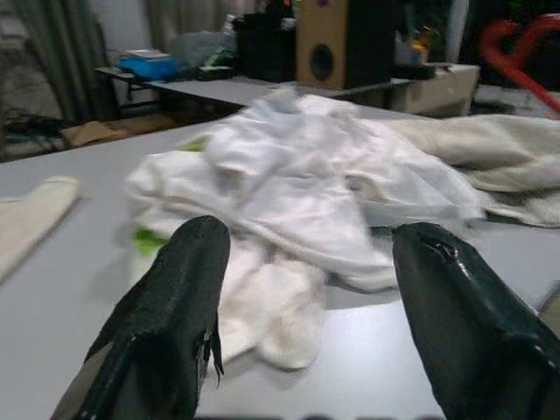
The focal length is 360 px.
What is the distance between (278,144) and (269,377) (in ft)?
0.72

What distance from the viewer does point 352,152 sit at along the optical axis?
1.411 feet

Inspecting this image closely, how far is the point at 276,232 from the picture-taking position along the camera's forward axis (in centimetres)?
30.4

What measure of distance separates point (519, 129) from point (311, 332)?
35.7 cm

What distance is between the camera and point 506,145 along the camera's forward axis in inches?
16.02

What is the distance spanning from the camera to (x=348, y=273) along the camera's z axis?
29.0 centimetres

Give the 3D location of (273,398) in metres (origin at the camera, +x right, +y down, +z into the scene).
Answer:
(-0.005, 0.108, 0.207)

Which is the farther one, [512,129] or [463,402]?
[512,129]

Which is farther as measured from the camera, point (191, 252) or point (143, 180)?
point (143, 180)

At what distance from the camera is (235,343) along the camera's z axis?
0.23 meters

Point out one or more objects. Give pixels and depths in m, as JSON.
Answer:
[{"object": "beige fabric garment", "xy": [489, 161], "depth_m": 0.413}]

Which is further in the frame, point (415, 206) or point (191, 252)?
point (415, 206)

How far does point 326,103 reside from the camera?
467 mm

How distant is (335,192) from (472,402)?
0.993ft

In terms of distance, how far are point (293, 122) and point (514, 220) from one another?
10.19 inches

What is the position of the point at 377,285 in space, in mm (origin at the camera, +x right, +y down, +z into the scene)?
(78, 59, 289)

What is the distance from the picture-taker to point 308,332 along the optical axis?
0.25m

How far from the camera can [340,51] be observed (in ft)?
3.51
